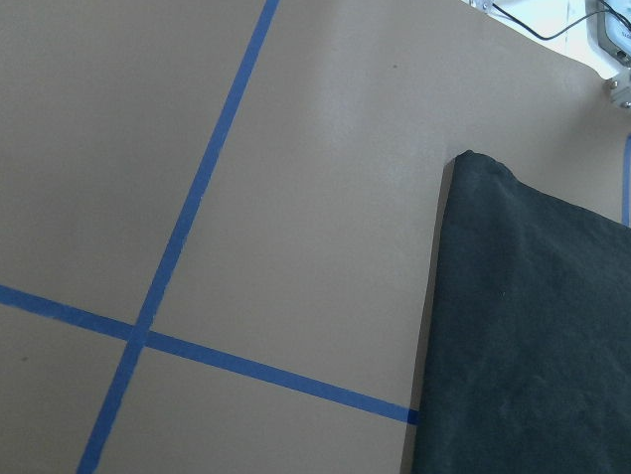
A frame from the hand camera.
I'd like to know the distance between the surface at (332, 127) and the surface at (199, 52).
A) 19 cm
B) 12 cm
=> B
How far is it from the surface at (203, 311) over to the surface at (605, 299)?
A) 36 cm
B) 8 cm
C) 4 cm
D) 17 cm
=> A
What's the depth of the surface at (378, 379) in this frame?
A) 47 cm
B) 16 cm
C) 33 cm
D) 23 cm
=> C
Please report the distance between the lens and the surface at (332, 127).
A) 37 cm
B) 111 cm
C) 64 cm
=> A
